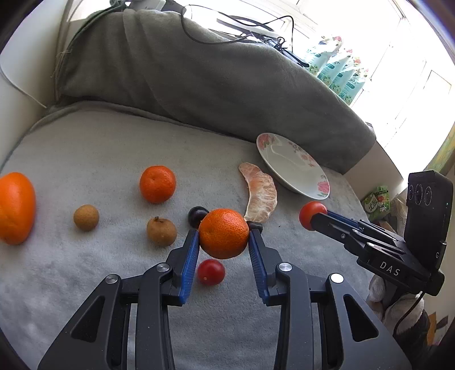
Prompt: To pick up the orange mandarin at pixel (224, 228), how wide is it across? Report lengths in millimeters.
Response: About 34 mm.

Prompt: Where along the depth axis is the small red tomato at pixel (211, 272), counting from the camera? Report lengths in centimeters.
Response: About 14 cm.

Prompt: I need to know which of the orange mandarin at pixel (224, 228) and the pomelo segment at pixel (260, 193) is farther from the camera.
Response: The pomelo segment.

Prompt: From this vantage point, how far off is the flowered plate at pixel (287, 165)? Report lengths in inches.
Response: About 14 in.

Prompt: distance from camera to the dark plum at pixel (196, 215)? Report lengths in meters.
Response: About 0.18 m.

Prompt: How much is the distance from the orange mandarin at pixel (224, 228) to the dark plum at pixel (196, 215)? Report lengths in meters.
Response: About 0.07 m.

